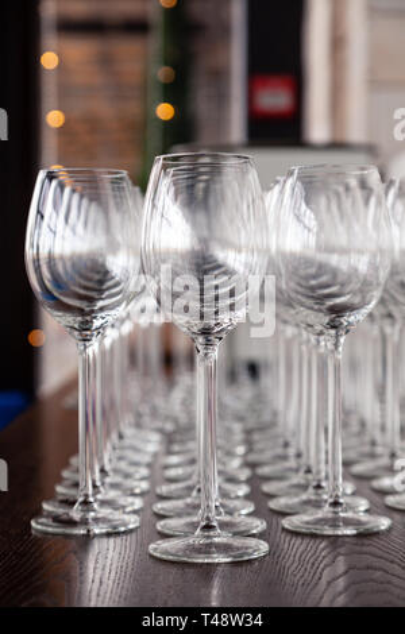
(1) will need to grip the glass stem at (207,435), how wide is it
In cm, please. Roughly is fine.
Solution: 1 centimetre.
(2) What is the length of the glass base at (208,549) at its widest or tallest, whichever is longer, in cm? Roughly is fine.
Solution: 7 centimetres.
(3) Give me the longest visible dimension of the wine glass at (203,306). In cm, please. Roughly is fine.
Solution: 23 centimetres.
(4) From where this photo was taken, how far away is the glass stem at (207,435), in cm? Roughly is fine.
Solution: 91 centimetres.
